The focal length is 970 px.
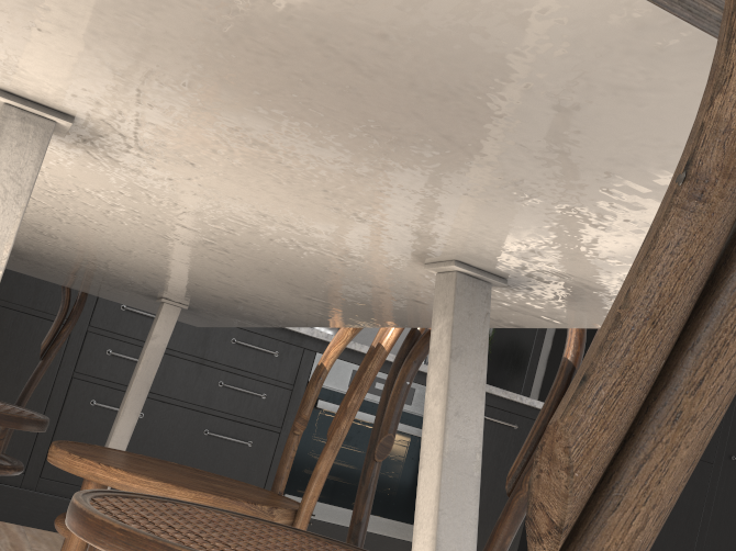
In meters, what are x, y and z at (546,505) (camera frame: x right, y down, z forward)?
(0.05, 0.06, 0.27)

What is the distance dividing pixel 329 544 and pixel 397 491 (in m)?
2.73

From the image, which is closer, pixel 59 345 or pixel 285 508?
pixel 285 508

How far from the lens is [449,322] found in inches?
31.9

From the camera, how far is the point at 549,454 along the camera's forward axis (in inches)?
10.5

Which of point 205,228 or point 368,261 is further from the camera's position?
point 205,228

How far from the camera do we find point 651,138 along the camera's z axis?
442 millimetres

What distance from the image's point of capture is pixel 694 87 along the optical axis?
0.38 m

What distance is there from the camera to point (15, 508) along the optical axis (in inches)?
131

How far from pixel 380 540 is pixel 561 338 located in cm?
156

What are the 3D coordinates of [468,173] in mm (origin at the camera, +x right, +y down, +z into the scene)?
(59, -60, 573)

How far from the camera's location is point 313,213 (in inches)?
31.3

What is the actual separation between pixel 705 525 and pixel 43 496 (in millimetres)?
2980

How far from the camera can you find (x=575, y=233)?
0.63 metres

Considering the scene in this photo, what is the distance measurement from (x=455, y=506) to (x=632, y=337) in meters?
0.50

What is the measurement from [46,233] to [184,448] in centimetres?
228

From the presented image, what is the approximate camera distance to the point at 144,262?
1449mm

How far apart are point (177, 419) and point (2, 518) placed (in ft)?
2.19

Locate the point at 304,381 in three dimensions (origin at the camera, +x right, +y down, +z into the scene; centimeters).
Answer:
(-24, 41, 378)

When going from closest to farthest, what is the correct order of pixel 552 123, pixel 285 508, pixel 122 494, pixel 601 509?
pixel 601 509, pixel 552 123, pixel 122 494, pixel 285 508

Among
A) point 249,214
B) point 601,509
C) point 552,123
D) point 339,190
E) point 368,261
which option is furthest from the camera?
point 368,261

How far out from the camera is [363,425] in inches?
152

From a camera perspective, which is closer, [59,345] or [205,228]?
[205,228]
